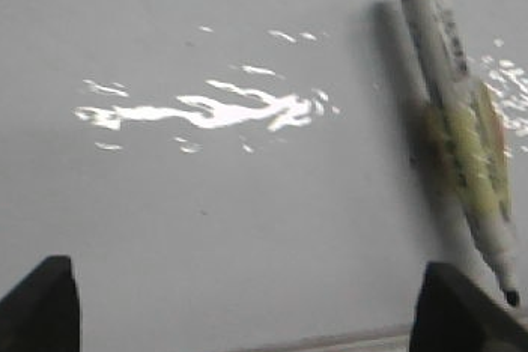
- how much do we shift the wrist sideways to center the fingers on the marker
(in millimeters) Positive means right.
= 75
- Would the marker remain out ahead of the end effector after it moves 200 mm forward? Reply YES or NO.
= NO.
